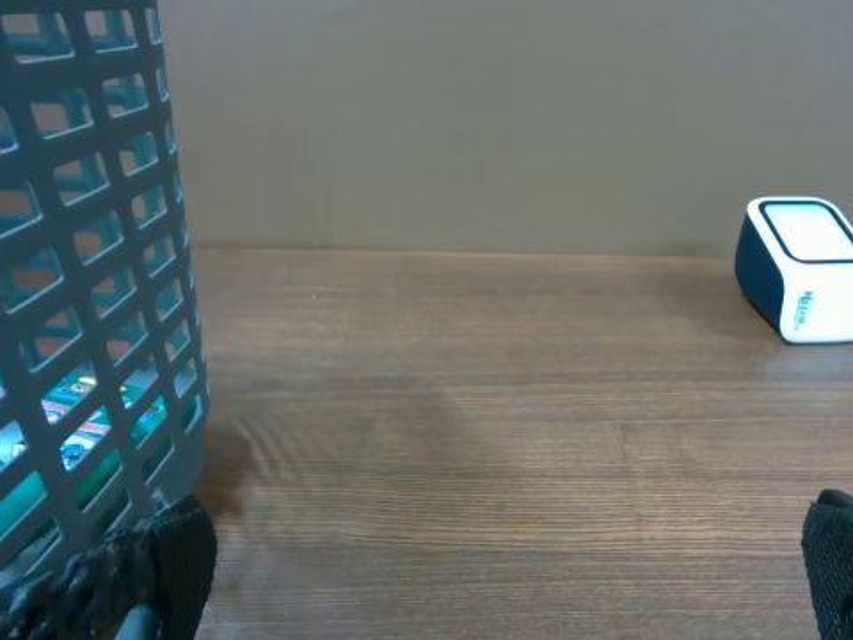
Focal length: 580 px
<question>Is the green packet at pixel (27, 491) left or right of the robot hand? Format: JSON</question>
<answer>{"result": "left"}</answer>
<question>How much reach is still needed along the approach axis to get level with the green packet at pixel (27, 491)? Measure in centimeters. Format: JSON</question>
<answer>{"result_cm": 6.9}</answer>
